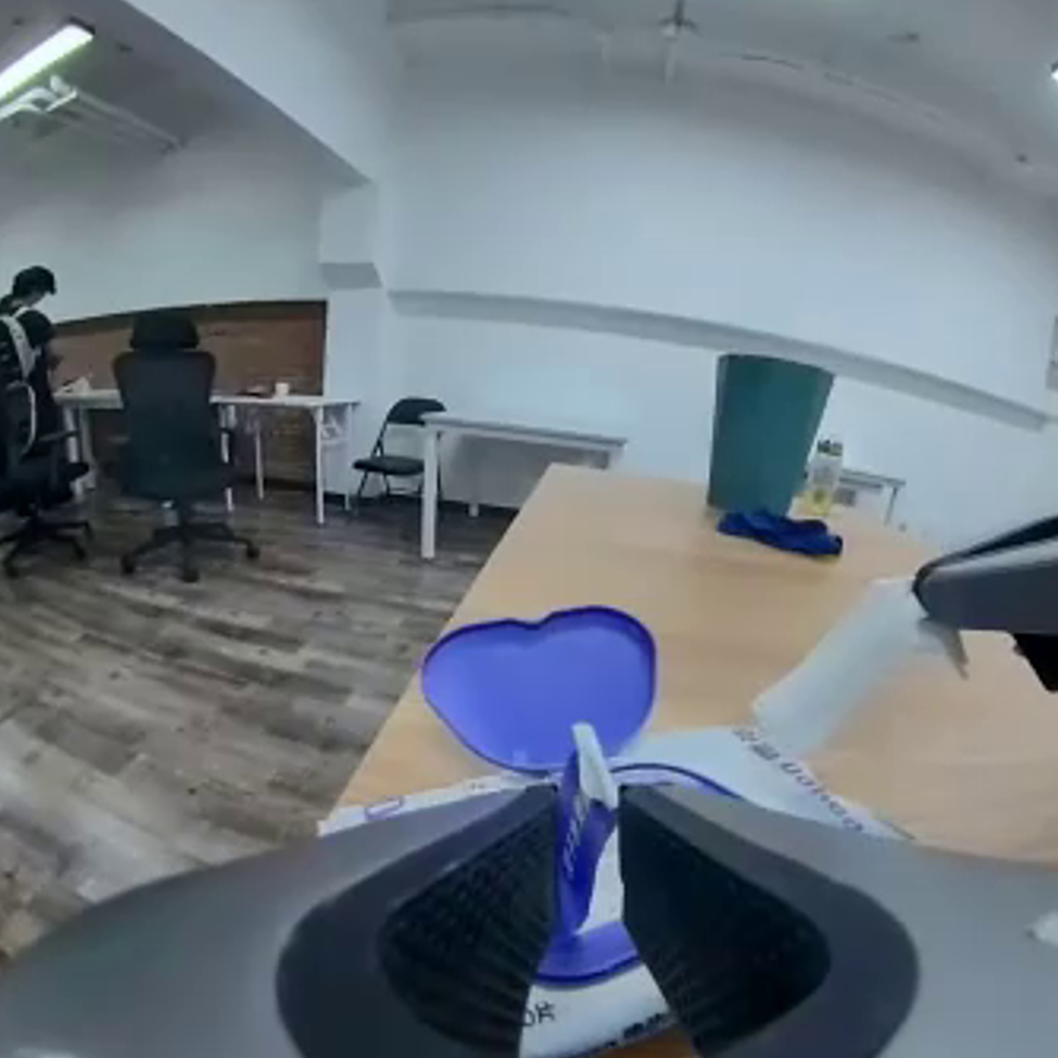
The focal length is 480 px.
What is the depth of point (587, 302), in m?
2.779
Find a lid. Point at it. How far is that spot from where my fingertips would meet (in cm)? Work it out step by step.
Where the fingertips would meet: pixel (621, 771), depth ≈ 11.0 cm
Lid: pixel (514, 688), depth ≈ 20.1 cm
Forward = object depth - fingertip depth = 20.1 - 11.0 = 9.1 cm
Right of the fingertips ≈ -4.0 cm
Down from the fingertips ≈ 0.6 cm
Total distance = sqrt(forward^2 + right^2 + down^2) = sqrt(9.1^2 + (-4.0)^2 + 0.6^2) = 10.0 cm
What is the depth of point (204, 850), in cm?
74.8
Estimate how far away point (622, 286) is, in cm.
274.2
